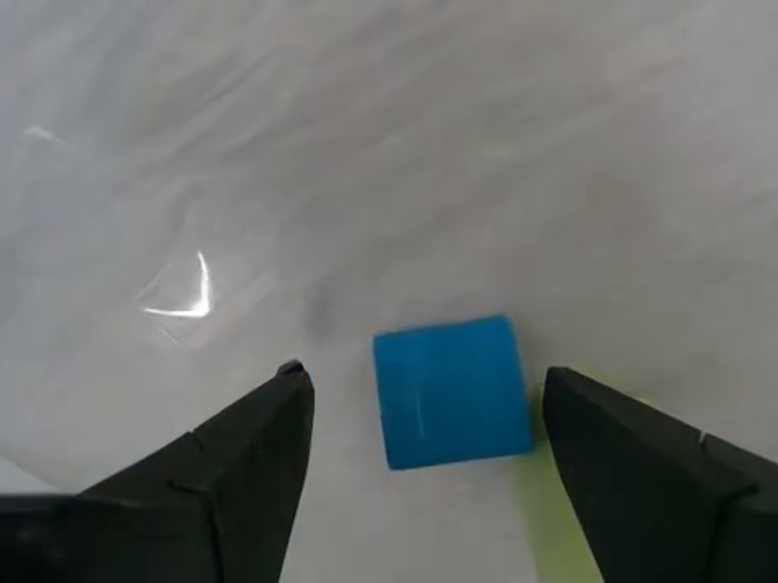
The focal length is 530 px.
From where the picture was taken, the small blue block at (x=449, y=374) is about eleven centimetres away.
